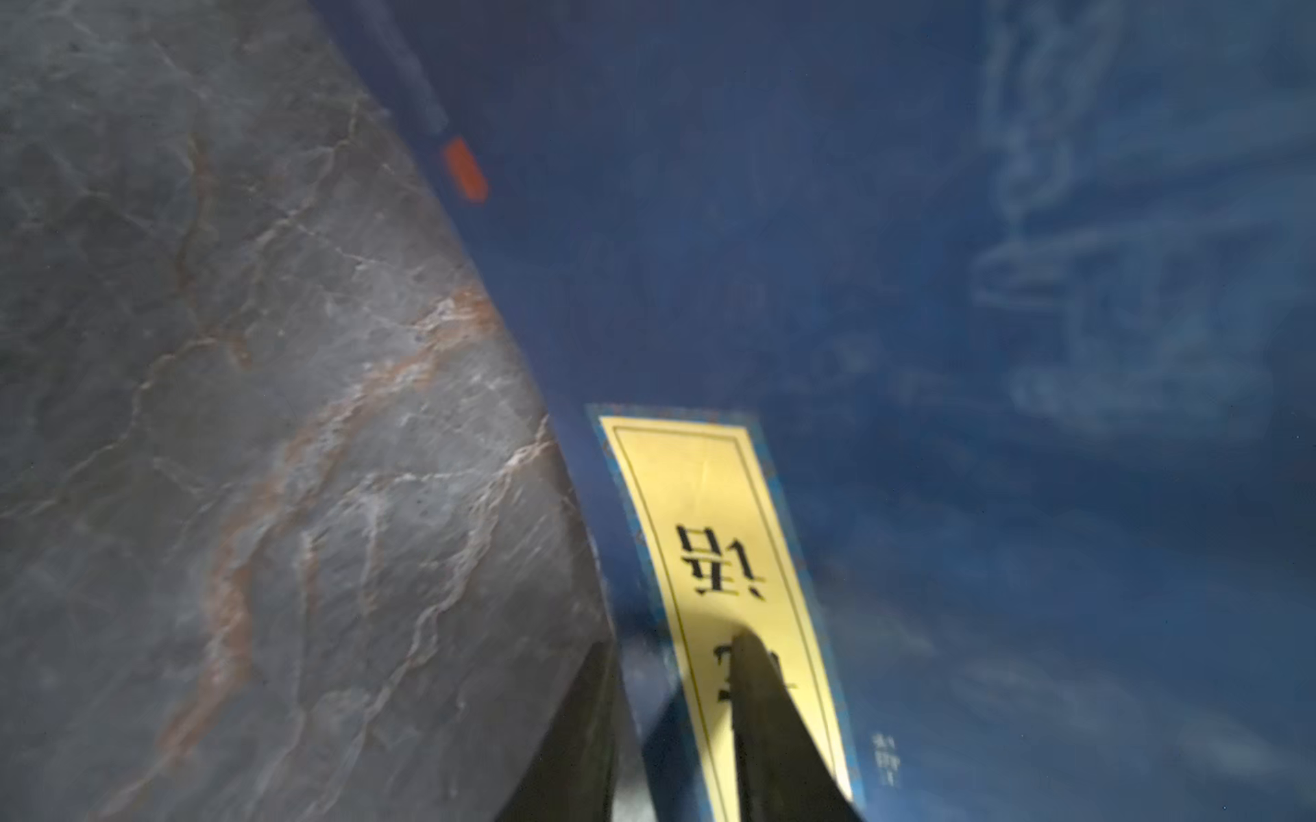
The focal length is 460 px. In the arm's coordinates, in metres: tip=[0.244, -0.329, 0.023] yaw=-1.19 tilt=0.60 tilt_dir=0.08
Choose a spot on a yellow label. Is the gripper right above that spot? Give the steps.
Yellow label: pixel (691, 472)
Spot straight below the gripper: (662, 671)
Offset right in the image ≈ 0.005 m
Offset up in the image ≈ 0.038 m
Image right, in the arm's axes = (cos(yaw), sin(yaw)) = (cos(-1.19), sin(-1.19)) = (0.372, -0.928)
Image up, in the arm's axes = (-sin(yaw), cos(yaw)) = (0.928, 0.372)
Move = offset right × image right + offset up × image up = 0.005 × (0.372, -0.928) + 0.038 × (0.928, 0.372) = (0.037, 0.009) m
New position = tip + move = (0.244, -0.329) + (0.037, 0.009) = (0.281, -0.320) m
Distance to move = √(0.037² + 0.009²) = 0.038 m
Lined up (within 0.02 m)? 0.038 ≥ 0.02, so no
